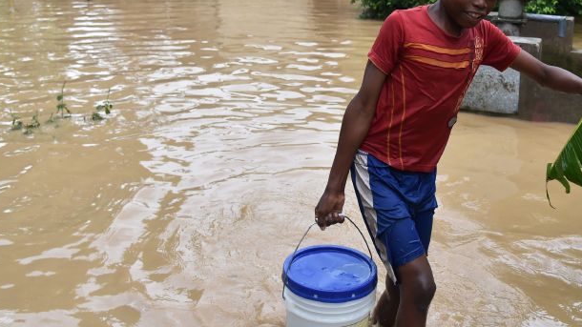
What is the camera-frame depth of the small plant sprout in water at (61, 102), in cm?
629.3
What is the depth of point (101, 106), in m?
6.348
